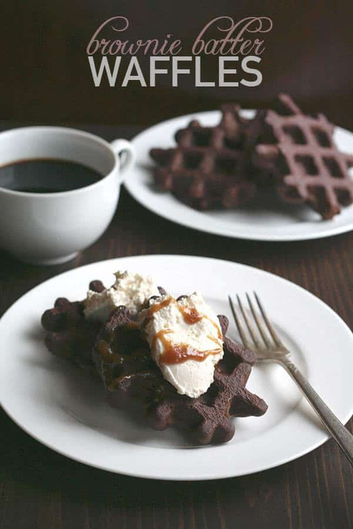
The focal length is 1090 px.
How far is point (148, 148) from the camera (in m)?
0.996
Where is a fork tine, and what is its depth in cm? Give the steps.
Pixel: (269, 324)
Opposite edges: (253, 293), (283, 348)
Apparent size = sqrt((283 - 253)**2 + (348 - 293)**2) = 63 px
True size ~ 4.2 cm
Depth = focal length * true size / apparent size = 1090 * 4.2 / 63 = 72.7 cm
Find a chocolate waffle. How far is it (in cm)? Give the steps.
Pixel: (162, 396)
Opposite edges: (94, 351), (260, 415)
Apparent size = sqrt((260 - 94)**2 + (415 - 351)**2) = 178 px
True size ~ 10.7 cm
Depth = focal length * true size / apparent size = 1090 * 10.7 / 178 = 65.5 cm
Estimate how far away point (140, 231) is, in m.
0.902
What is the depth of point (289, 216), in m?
0.907
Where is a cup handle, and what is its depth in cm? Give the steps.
Pixel: (127, 151)
Opposite edges: (120, 139), (127, 170)
Apparent size = sqrt((127 - 120)**2 + (170 - 139)**2) = 32 px
True size ~ 2.6 cm
Depth = focal length * true size / apparent size = 1090 * 2.6 / 32 = 88.6 cm
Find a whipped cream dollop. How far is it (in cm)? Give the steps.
Pixel: (183, 341)
Opposite edges: (167, 294), (201, 394)
Apparent size = sqrt((201 - 167)**2 + (394 - 294)**2) = 106 px
True size ~ 6.4 cm
Depth = focal length * true size / apparent size = 1090 * 6.4 / 106 = 65.8 cm
